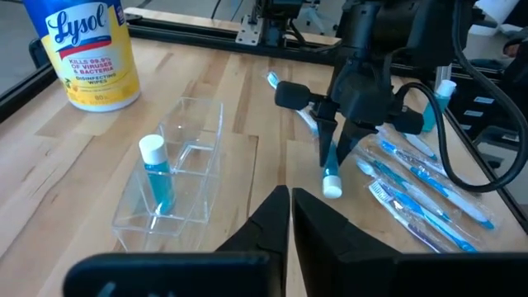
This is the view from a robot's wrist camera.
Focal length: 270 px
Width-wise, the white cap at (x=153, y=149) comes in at 22mm.
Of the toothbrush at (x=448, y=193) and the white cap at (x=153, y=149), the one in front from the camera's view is the white cap.
